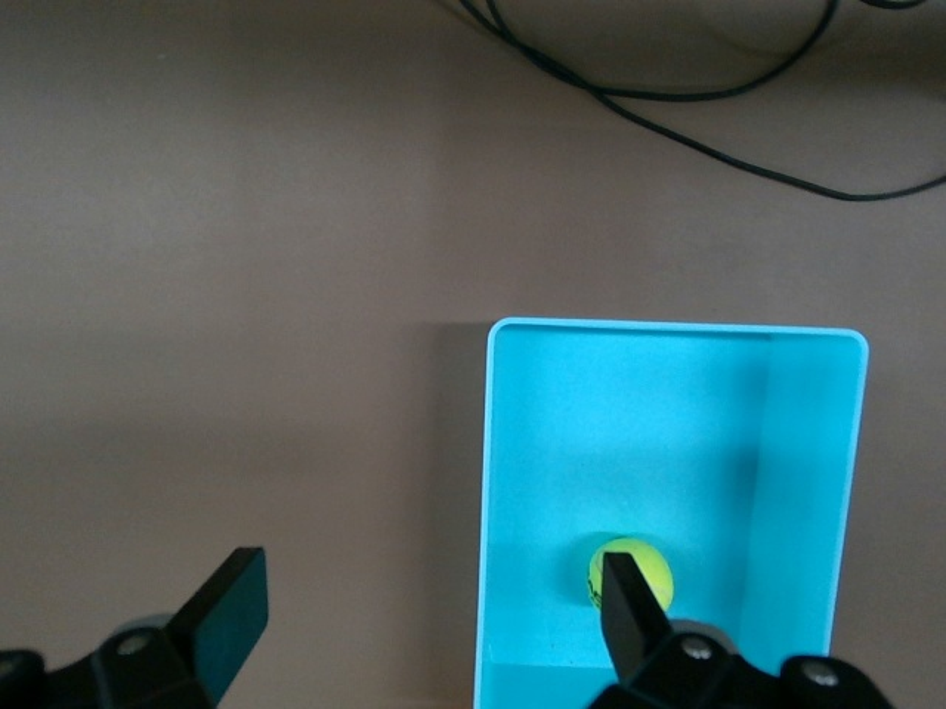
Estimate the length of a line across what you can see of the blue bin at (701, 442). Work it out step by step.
Actual span: about 25.8 cm
Opposite edges: (483, 512), (845, 525)
Span in the image = sqrt((845 - 483)^2 + (525 - 512)^2) = 362 px
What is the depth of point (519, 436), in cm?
46.6
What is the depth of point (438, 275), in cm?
45.0
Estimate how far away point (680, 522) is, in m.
0.48
